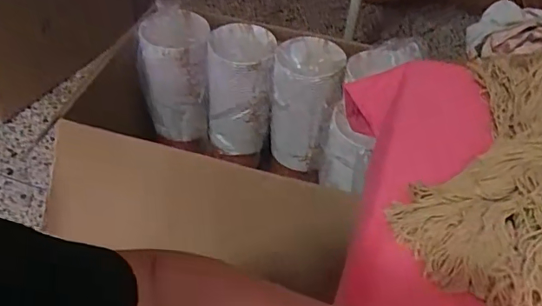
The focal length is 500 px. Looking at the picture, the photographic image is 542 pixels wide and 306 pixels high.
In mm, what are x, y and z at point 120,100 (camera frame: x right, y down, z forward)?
(-407, -142, 1343)

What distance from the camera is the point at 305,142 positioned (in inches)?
50.44

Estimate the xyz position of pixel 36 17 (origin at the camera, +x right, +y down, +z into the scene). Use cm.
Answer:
(-73.6, -42.3, 155.7)

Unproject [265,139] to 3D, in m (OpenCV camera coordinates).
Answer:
(-0.015, -0.036, 1.309)

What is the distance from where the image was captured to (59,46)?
1.599m

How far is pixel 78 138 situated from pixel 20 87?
796mm

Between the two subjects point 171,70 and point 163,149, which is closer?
point 163,149

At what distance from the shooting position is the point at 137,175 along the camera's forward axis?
981mm

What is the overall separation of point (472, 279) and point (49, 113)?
1565 mm

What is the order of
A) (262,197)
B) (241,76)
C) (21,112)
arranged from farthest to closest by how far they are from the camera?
(21,112) → (241,76) → (262,197)

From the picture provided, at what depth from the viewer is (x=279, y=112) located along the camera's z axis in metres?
1.235

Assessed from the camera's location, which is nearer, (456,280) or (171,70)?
(456,280)

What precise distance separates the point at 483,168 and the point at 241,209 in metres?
0.580

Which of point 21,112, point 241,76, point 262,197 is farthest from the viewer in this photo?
point 21,112

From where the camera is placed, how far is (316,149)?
128.6cm

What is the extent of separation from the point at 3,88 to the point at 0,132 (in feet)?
0.468

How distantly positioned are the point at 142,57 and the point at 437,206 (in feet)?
3.013

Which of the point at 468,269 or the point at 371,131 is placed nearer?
the point at 468,269

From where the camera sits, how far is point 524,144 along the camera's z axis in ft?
1.531

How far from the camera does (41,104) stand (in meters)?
1.662

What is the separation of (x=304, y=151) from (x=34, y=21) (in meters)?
0.963

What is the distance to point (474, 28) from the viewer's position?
123.2cm

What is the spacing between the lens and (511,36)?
1.139m
